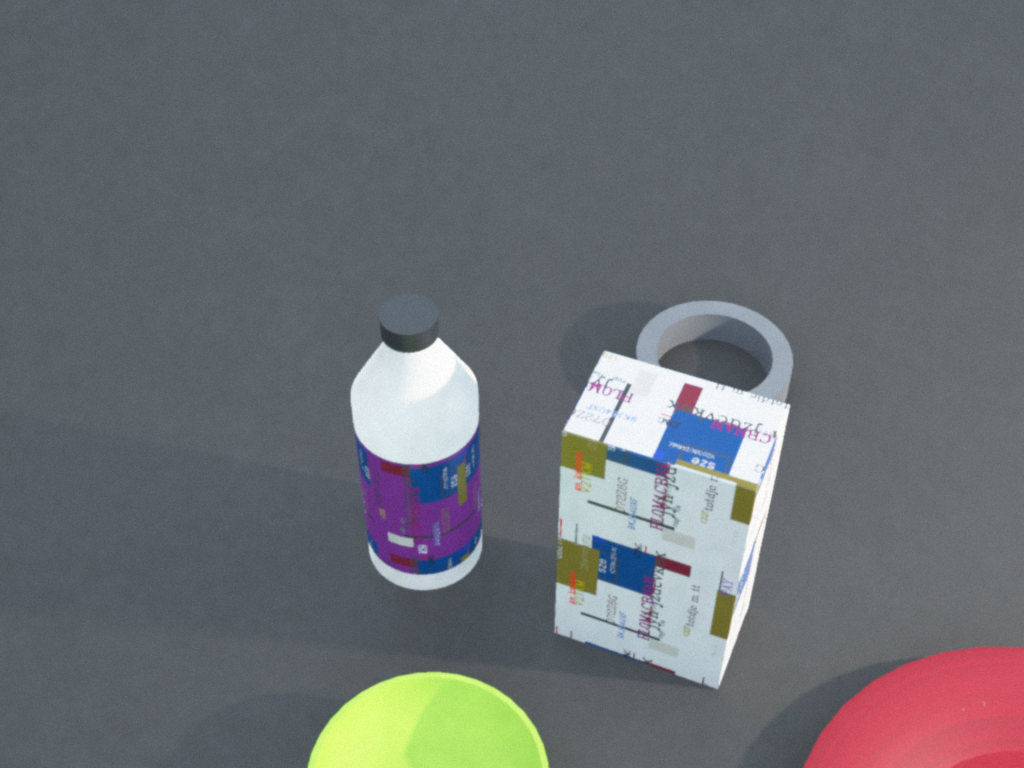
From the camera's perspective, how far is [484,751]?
2.493 ft

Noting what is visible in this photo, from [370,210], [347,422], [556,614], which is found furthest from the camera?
[370,210]

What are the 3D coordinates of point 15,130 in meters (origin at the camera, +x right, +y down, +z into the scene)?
(-0.396, -0.202, 1.144)

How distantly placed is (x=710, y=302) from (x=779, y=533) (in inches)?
7.12

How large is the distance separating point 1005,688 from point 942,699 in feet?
0.12

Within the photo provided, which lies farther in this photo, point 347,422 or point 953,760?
point 347,422

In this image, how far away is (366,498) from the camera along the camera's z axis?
0.81m

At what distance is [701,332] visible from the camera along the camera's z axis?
977 millimetres

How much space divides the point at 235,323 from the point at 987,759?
0.56 metres

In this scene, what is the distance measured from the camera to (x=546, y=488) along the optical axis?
0.89 meters

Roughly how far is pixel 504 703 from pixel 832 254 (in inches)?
17.94

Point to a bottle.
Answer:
[418, 450]

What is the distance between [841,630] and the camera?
0.82 meters

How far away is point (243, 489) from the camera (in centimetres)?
89.2

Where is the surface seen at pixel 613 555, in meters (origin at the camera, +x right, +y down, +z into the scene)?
(0.053, 0.089, 0.746)

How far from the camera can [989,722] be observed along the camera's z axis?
2.527ft

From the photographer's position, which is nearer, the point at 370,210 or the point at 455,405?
the point at 455,405

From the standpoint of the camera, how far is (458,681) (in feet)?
2.50
